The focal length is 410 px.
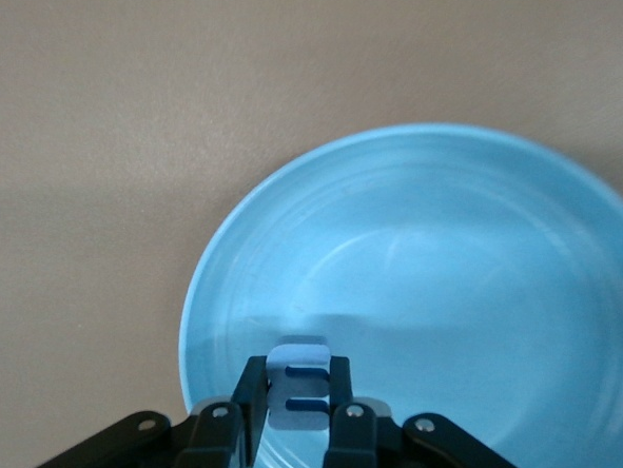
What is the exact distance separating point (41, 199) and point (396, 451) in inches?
7.69

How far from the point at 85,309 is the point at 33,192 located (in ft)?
0.205

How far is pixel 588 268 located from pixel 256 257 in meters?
0.138

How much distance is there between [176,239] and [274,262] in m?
0.050

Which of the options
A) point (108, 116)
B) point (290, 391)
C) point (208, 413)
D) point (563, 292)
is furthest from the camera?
point (108, 116)

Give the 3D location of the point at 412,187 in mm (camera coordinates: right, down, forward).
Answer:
(42, -19, 170)

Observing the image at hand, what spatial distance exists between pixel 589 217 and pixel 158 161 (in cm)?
18.2

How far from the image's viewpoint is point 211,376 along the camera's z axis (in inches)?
7.28

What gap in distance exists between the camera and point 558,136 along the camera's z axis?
16.6 centimetres

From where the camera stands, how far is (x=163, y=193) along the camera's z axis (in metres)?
0.192

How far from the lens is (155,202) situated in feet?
0.635

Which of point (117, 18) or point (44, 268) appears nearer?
point (117, 18)

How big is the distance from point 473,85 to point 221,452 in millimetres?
161

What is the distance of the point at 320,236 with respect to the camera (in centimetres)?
18.0

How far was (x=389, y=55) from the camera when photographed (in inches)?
6.71

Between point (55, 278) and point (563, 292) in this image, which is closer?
point (563, 292)

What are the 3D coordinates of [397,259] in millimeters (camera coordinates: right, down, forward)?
(38, 11, 178)

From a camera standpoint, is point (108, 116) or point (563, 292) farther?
point (108, 116)

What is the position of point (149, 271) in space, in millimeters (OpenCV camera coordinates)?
(-79, 18, 200)

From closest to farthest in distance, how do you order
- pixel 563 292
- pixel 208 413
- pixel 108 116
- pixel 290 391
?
1. pixel 208 413
2. pixel 290 391
3. pixel 563 292
4. pixel 108 116

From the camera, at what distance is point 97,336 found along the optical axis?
209 mm

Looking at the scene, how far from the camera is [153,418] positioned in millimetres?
112

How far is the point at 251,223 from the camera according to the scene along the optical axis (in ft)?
0.557
